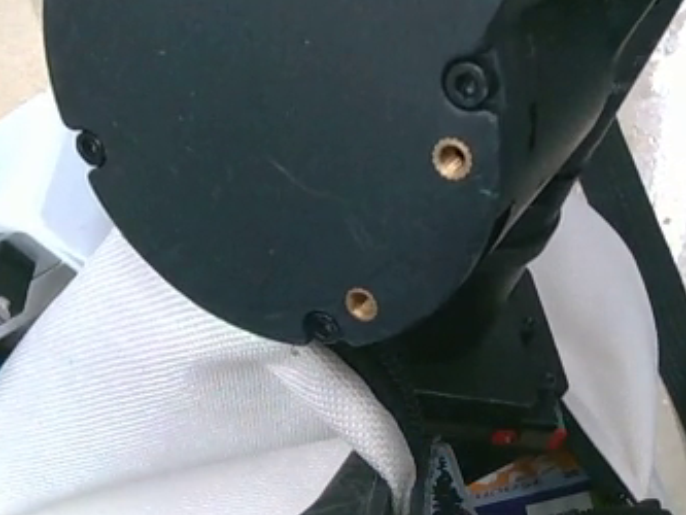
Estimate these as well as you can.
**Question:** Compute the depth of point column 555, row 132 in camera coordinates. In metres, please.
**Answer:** 0.101

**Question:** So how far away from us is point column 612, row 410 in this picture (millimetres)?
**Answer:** 258

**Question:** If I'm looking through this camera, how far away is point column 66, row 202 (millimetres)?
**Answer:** 179

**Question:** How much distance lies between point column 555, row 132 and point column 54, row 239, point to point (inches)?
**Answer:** 4.4

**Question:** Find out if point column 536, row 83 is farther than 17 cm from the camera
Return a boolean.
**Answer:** False

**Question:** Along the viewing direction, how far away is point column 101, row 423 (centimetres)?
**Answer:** 15.5

